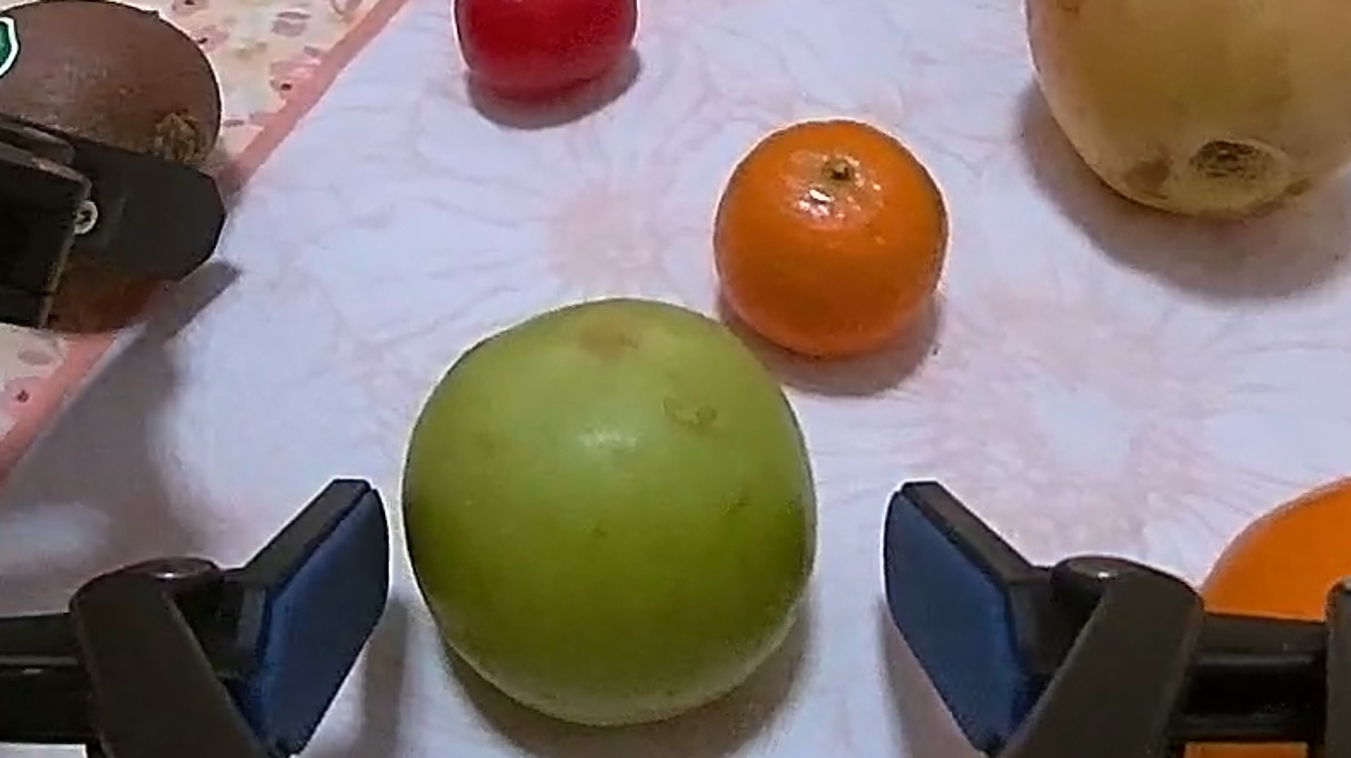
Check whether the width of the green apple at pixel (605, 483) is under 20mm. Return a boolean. false
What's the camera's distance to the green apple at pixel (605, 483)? 121mm
